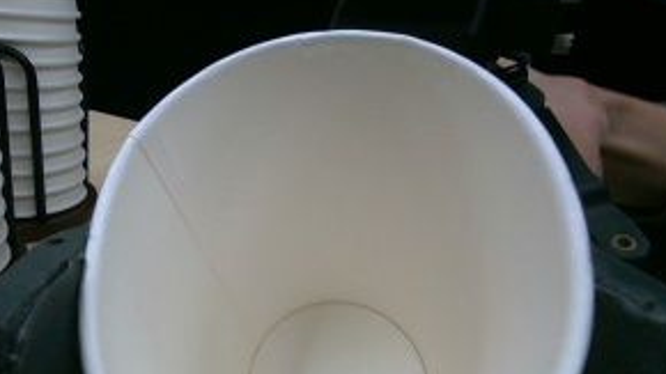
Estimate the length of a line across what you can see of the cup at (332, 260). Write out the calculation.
Actual size ~ 7.2 cm
Edges: (86, 260), (589, 260)
Size in the image = 589 - 86 = 503 px
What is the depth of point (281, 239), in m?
0.120
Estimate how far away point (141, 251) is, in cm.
9.0
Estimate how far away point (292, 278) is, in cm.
13.0
